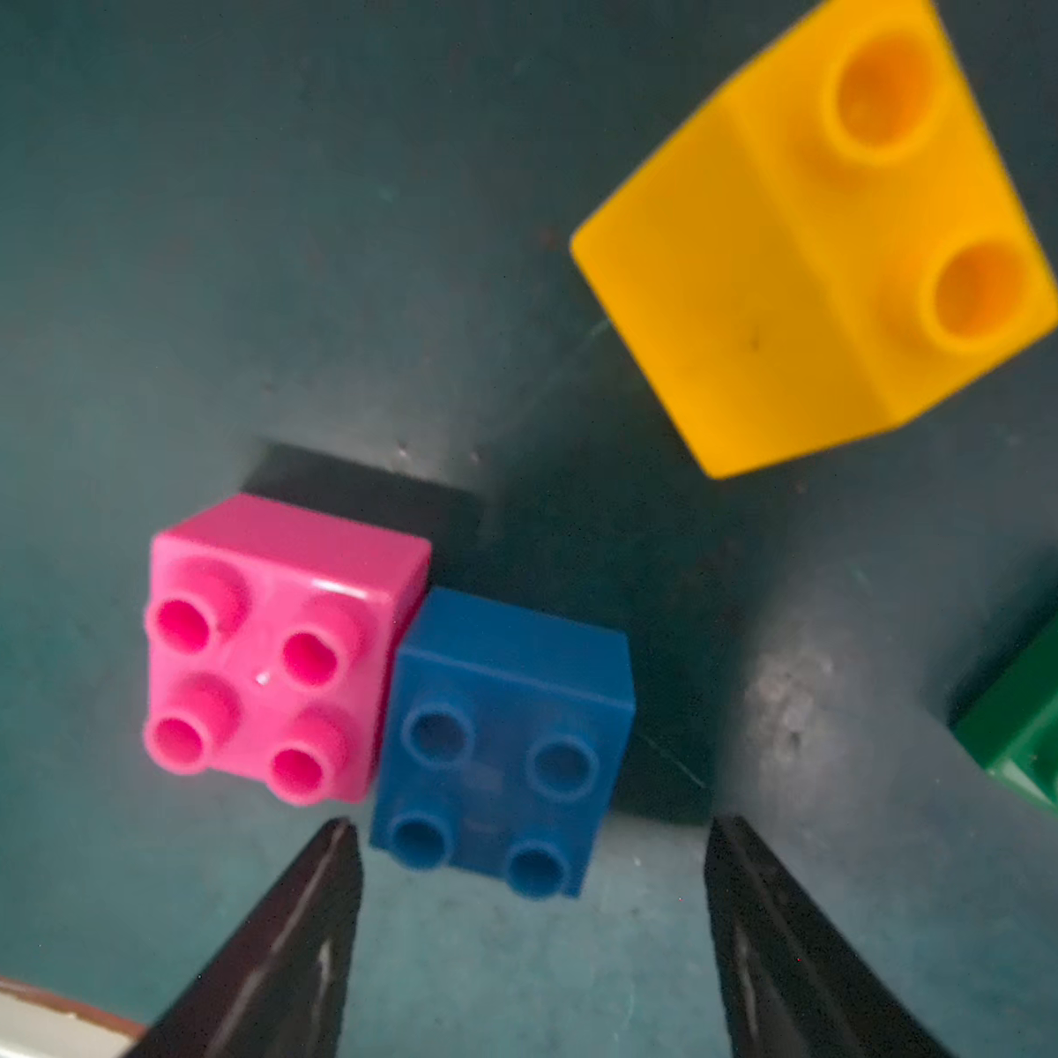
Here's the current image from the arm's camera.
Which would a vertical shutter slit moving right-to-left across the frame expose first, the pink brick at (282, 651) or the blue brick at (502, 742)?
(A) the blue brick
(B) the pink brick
A
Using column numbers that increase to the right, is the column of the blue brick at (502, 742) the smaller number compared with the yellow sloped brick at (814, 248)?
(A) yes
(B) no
A
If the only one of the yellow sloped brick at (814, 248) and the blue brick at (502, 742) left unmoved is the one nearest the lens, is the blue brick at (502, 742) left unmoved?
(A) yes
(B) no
B
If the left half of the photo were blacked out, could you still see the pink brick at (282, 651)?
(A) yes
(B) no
B
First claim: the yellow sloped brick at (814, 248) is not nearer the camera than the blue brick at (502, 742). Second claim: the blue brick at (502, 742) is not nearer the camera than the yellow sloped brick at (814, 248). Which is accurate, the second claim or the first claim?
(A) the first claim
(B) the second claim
B
